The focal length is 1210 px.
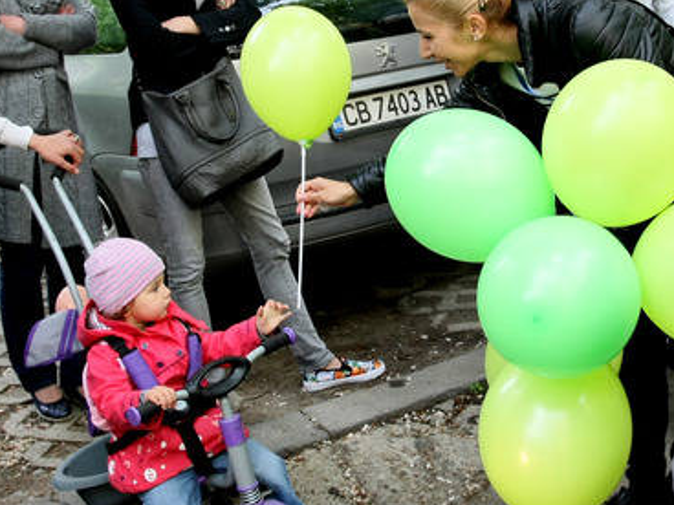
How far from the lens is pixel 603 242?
2.61 meters

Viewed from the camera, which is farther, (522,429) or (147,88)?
(147,88)

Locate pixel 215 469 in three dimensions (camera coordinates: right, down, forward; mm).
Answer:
(-319, 582, 3352)

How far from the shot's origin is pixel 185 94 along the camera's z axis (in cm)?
424

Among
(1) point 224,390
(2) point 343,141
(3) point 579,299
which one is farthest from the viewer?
(2) point 343,141

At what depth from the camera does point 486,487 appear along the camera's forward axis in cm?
391

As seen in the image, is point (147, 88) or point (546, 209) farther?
point (147, 88)

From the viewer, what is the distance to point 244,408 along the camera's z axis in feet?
15.3

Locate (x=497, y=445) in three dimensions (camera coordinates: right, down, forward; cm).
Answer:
(37, 45, 282)

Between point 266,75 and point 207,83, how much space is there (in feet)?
3.29

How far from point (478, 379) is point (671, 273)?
202cm

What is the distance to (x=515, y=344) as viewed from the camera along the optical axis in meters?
2.53

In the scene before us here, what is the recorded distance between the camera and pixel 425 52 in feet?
10.4

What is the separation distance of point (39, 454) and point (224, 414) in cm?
157

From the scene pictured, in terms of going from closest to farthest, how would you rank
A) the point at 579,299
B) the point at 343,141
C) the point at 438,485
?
the point at 579,299
the point at 438,485
the point at 343,141

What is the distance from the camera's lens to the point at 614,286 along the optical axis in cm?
254

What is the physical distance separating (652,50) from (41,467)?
8.72 feet

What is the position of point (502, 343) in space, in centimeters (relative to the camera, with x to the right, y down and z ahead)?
(35, 19, 255)

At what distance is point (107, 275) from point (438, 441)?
1509 millimetres

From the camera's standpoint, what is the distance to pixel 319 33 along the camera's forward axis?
10.9 ft

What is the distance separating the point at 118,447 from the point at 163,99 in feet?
4.65

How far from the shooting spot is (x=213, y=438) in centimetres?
338

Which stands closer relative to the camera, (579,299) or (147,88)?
(579,299)
